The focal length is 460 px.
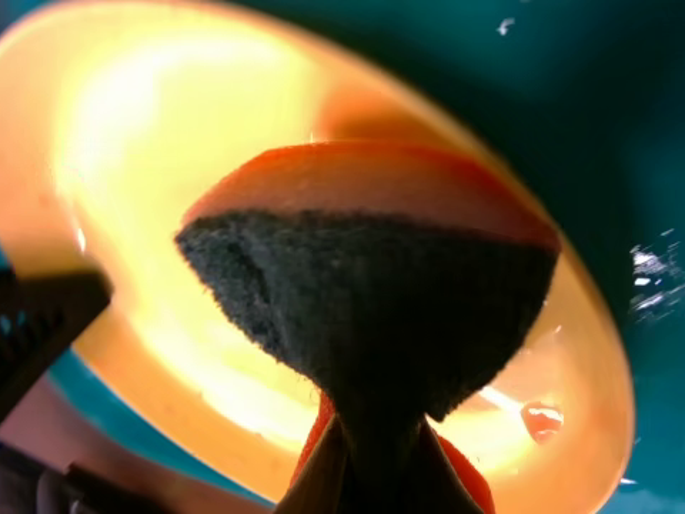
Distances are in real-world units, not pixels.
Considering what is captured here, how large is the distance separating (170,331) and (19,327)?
48 millimetres

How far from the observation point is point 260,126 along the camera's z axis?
0.115 metres

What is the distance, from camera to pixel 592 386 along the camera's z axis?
0.368 ft

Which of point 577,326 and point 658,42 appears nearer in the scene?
point 658,42

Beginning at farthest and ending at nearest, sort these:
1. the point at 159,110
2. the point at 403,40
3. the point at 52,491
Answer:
the point at 52,491 > the point at 159,110 > the point at 403,40

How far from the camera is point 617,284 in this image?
0.320 feet

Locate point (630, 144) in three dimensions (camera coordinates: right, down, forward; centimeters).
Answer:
(5.3, -2.1, 8.1)

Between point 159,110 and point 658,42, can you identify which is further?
point 159,110

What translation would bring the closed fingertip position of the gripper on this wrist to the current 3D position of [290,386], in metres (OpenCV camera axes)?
(-0.026, 0.015, 0.084)

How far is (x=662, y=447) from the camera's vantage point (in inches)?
4.61

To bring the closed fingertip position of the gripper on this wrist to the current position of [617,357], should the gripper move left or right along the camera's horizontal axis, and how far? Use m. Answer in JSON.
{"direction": "right", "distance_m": 0.058}

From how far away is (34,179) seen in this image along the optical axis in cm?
15.2

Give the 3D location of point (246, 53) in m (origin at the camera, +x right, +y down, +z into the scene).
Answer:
(-0.021, -0.045, 0.105)

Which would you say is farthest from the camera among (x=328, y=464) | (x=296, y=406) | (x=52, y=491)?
(x=52, y=491)

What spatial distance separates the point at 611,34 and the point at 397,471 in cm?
7.8

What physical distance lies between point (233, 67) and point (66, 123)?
0.061 metres

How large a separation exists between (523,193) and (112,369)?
176 millimetres

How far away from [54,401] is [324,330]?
43.2 centimetres

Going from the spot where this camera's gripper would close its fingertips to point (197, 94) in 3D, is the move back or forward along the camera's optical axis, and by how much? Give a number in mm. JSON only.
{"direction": "forward", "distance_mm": 22}

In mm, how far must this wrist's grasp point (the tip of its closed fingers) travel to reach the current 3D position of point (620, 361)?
60

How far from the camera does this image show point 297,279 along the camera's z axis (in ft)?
0.236

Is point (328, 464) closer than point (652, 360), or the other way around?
point (328, 464)

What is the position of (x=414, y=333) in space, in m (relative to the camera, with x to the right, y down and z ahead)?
(0.011, 0.012, 0.070)

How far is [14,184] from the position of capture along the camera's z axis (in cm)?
15.2

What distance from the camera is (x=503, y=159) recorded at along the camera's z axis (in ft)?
0.307

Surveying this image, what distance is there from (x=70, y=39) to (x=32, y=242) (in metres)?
0.079

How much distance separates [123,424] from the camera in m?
0.305
